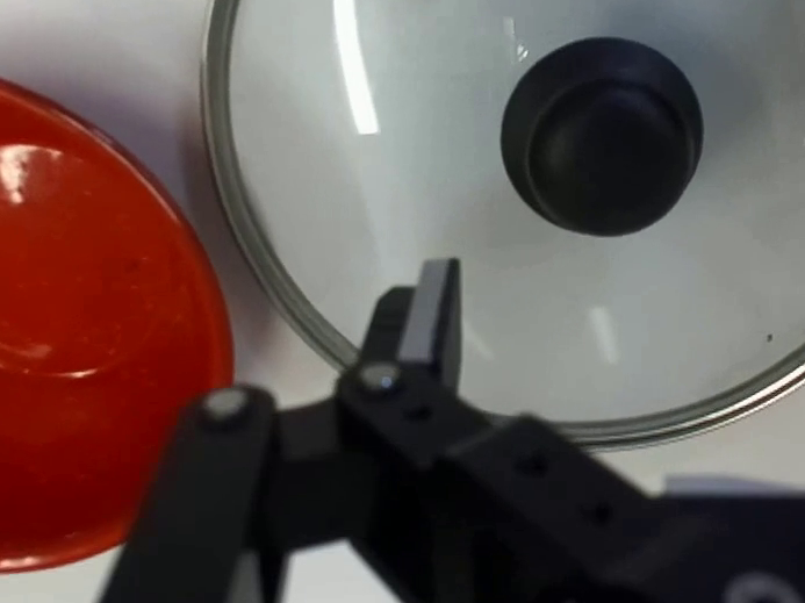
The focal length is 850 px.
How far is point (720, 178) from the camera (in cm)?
29.4
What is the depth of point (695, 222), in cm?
30.0
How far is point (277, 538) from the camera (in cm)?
11.0
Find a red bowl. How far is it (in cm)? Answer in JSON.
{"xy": [11, 330], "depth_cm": 29.9}
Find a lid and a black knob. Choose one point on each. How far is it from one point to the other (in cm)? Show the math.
Lid: at (594, 45), depth ~ 24.7 cm
Black knob: at (604, 130), depth ~ 23.1 cm
Difference across the image ~ 2.6 cm
Depth difference = 24.7 - 23.1 = 1.6 cm
Straight-line distance = sqrt(difference across the image**2 + depth difference**2) = sqrt(2.6**2 + 1.6**2) = 3.1 cm
